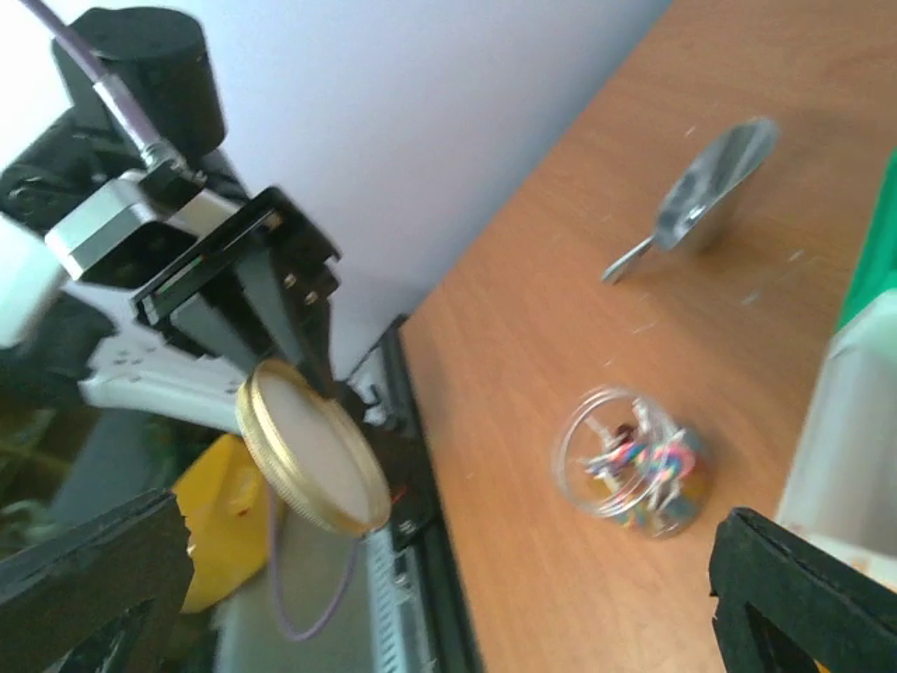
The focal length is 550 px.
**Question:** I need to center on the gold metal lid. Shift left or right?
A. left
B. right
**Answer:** A

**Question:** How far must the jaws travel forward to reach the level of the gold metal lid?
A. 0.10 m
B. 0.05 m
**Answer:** A

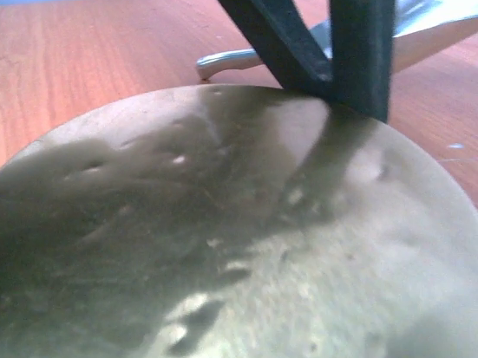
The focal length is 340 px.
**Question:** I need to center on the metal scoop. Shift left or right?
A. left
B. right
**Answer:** B

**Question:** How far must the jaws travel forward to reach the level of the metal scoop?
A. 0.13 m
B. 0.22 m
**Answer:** A

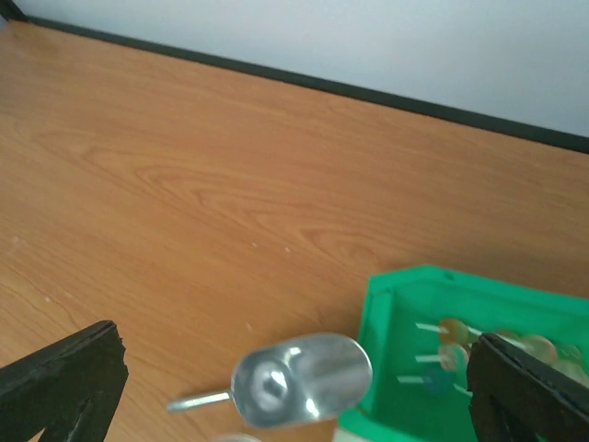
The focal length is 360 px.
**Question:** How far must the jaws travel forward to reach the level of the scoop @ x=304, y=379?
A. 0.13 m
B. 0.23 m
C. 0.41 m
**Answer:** A

